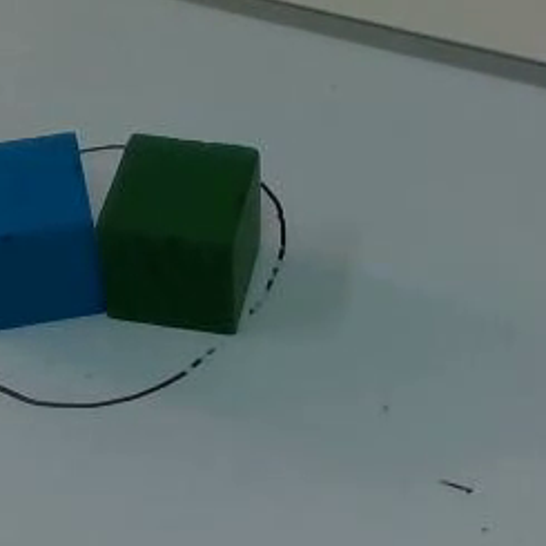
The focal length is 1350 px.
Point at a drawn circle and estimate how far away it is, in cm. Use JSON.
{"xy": [92, 337], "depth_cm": 49.9}
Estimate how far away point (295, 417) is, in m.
0.47
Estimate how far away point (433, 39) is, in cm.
60.8
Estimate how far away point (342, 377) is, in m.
0.48
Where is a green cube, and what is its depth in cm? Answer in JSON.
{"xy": [177, 232], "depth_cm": 46.3}
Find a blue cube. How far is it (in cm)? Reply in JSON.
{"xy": [18, 203], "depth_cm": 47.4}
